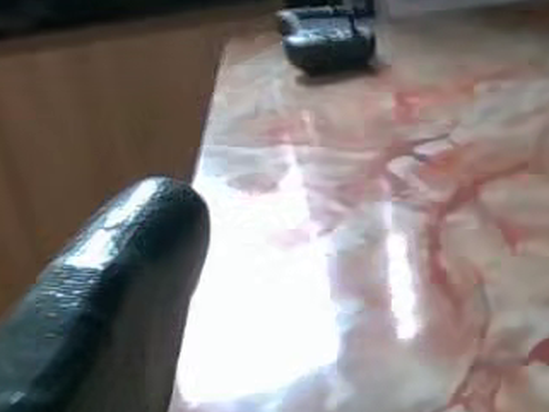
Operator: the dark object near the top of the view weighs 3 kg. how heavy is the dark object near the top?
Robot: 3 kg
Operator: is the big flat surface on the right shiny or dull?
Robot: it's shiny, with bright light reflecting off it.
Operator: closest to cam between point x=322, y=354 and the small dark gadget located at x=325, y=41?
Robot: point x=322, y=354
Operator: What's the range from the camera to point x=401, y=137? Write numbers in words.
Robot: four hundred sixty millimetres
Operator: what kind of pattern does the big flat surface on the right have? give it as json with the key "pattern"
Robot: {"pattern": "marbled"}
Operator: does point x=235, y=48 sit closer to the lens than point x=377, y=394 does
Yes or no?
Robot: no
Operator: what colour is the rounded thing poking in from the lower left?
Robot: it's black.
